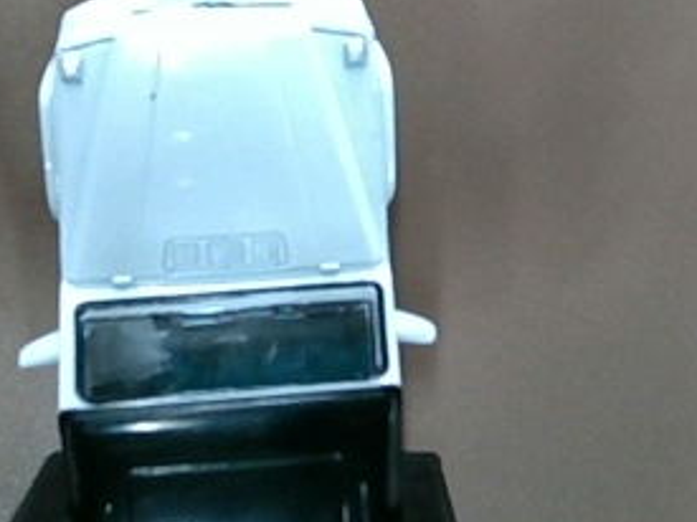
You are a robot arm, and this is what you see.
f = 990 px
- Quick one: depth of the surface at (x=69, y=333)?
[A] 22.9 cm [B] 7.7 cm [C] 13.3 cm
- C
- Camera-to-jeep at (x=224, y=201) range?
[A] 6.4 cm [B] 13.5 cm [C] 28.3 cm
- B
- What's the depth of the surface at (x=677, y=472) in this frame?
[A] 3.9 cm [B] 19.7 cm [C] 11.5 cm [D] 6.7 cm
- B
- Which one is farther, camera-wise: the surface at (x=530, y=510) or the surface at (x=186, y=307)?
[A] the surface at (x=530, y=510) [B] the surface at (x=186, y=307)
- A
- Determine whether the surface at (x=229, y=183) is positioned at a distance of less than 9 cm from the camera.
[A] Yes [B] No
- B
